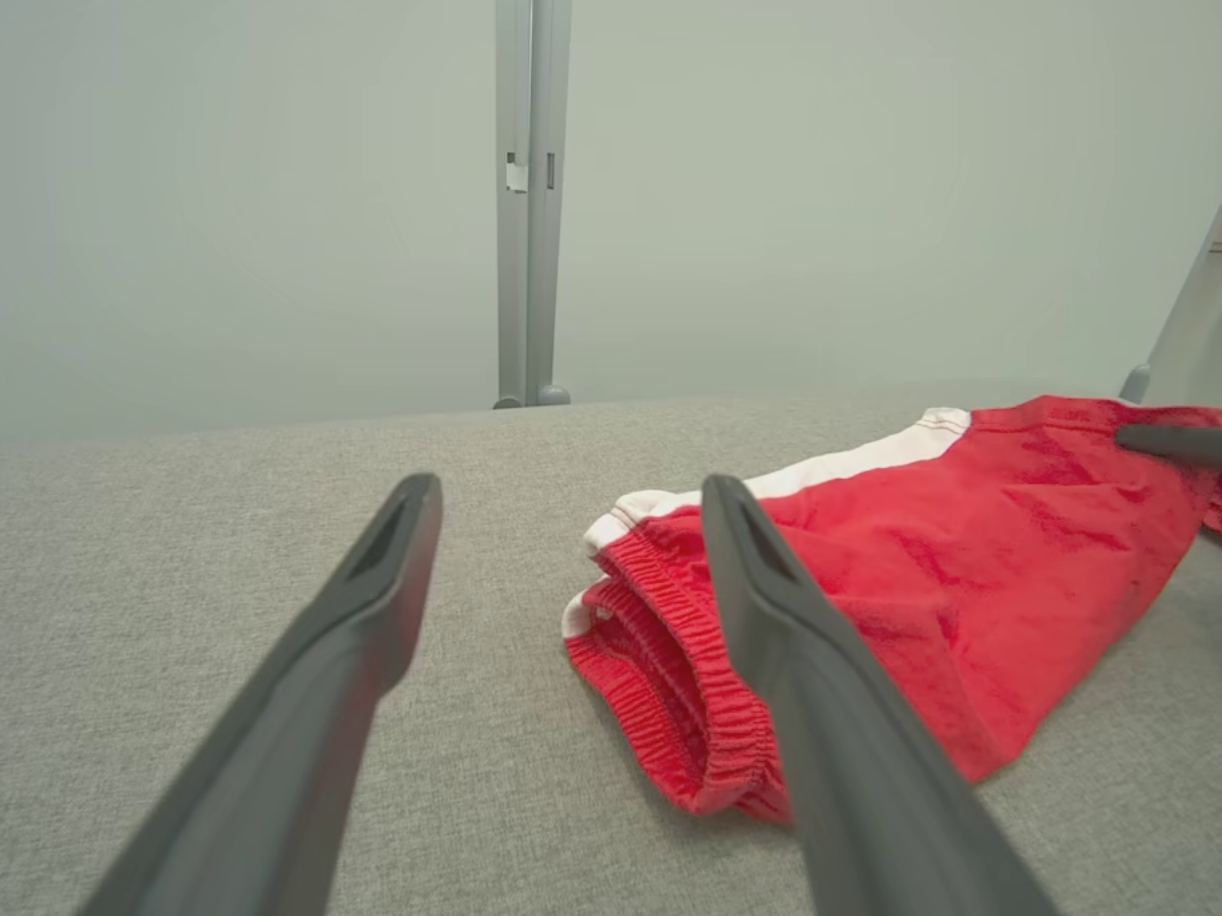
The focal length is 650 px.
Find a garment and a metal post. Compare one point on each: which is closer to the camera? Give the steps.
Garment: at (965, 563), depth ≈ 28.8 cm
Metal post: at (515, 199), depth ≈ 67.9 cm
Comparison: 28.8 < 67.9
Answer: garment
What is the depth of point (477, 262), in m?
0.697
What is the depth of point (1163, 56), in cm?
76.0
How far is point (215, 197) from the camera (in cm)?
60.8
